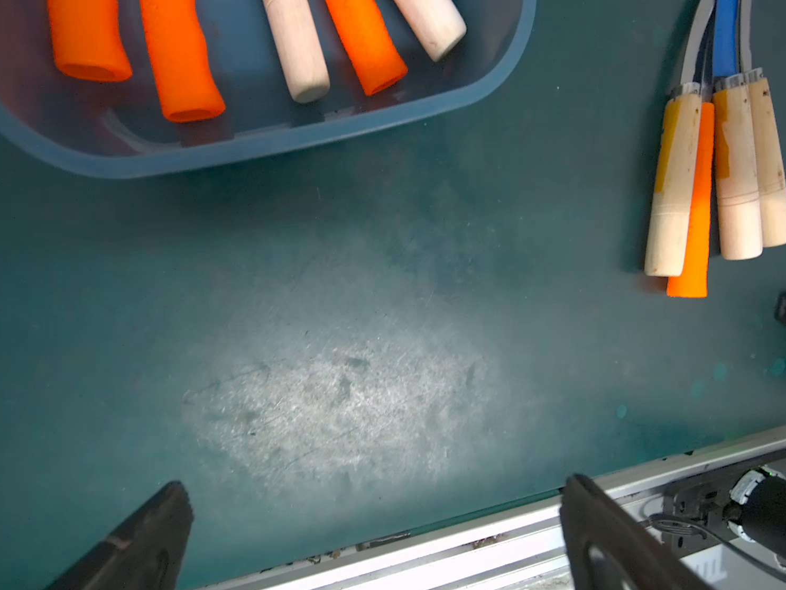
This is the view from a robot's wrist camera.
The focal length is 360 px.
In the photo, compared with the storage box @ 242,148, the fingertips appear lower.
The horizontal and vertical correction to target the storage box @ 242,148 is 5 cm to the left and 8 cm up.
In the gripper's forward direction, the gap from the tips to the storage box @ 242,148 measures 11 cm.
